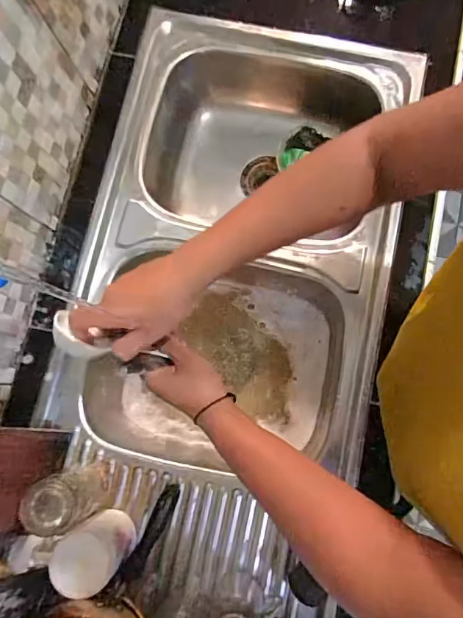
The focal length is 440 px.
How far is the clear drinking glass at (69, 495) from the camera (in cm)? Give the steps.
Endpoints: (18, 522), (108, 477)
Real size: about 13.6 cm
Apparent size = sqrt((108 - 18)^2 + (522 - 477)^2) = 101 px
Distance from the camera = focal length * real size / apparent size = 440 * 13.6 / 101 = 59.2 cm
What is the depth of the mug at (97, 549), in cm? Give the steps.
Endpoints: (52, 586), (133, 522)
Real size: about 14.0 cm
Apparent size = sqrt((133 - 52)^2 + (586 - 522)^2) = 103 px
Distance from the camera = focal length * real size / apparent size = 440 * 14.0 / 103 = 59.8 cm
